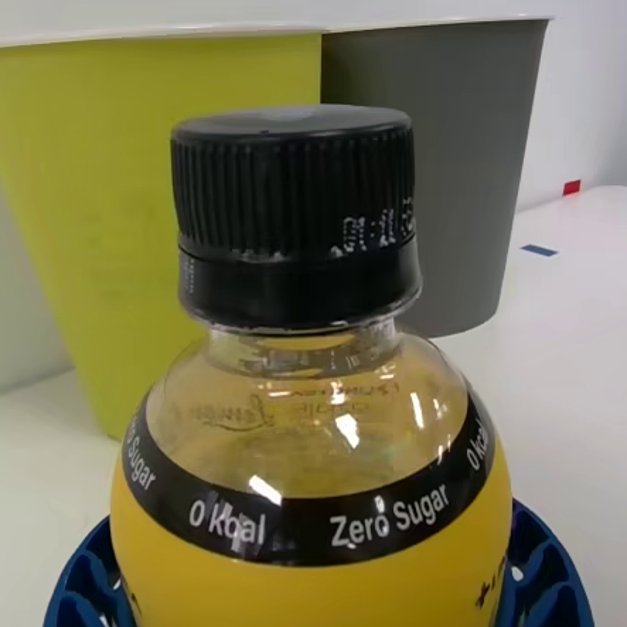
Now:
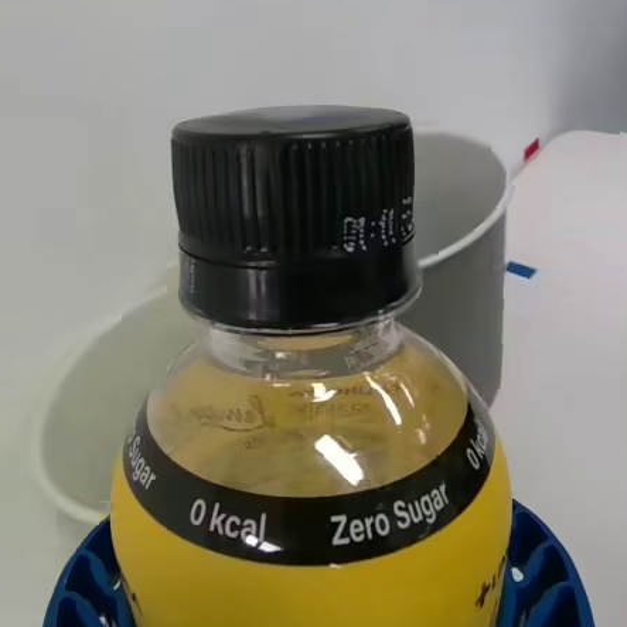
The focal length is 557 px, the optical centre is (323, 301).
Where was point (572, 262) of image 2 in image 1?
[597, 252]
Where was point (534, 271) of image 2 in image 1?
[553, 252]
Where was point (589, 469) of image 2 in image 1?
[583, 384]
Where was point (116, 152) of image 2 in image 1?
out of view
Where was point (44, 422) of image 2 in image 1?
out of view
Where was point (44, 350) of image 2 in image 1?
[17, 18]
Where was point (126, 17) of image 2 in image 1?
out of view
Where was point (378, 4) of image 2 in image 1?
out of view
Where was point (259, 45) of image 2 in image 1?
out of view
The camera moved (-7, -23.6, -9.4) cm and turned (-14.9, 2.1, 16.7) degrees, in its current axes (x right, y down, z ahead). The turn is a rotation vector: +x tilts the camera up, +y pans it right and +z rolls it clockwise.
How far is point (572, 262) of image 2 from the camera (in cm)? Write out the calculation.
Same point in image 1: (597, 252)
Lens distortion: small
With the camera's turn undone = (597, 252) rotated by (14.9, -2.1, -16.7) degrees = (544, 22)
Parallax in y = 22 − 262 = -240 px
Pixels from centre = 22 − 301 = -279 px
Depth = (focal length × move down − pixels from centre × move ahead) / parallax = (557 × (-23.6) − (-279) × (-9.4)) / (-240) = (-13145.2 − 2622.6) / (-240) = -15767.8 / (-240) = 65.7 cm
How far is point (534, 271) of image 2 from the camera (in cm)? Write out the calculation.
Same point in image 1: (553, 252)
Lens distortion: small
With the camera's turn undone = (553, 252) rotated by (14.9, -2.1, -16.7) degrees = (499, 36)
Parallax in y = 36 − 271 = -235 px
Pixels from centre = 36 − 301 = -265 px
Depth = (focal length × move down − pixels from centre × move ahead) / parallax = (557 × (-23.6) − (-265) × (-9.4)) / (-235) = (-13145.2 − 2491) / (-235) = -15636.2 / (-235) = 66.5 cm
